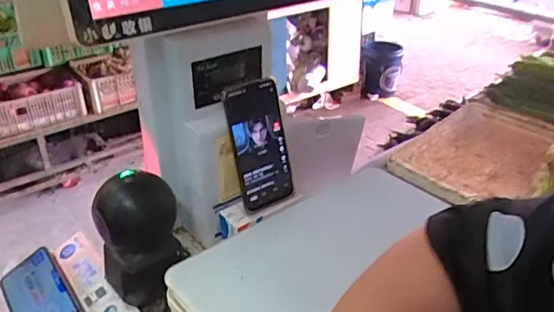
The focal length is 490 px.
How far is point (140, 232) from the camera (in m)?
0.558
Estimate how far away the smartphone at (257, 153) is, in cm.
62.0
